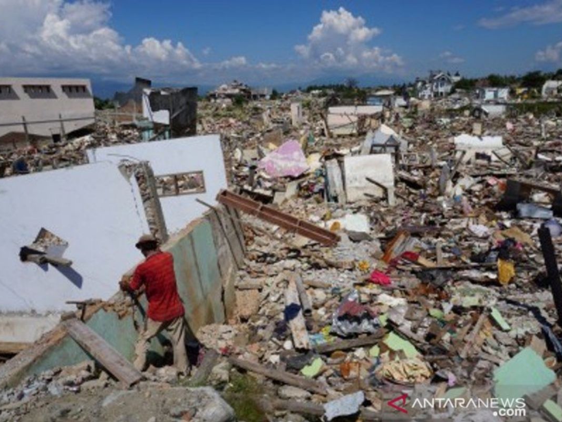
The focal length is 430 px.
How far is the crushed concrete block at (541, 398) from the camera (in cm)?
461.7
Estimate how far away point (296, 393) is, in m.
5.05
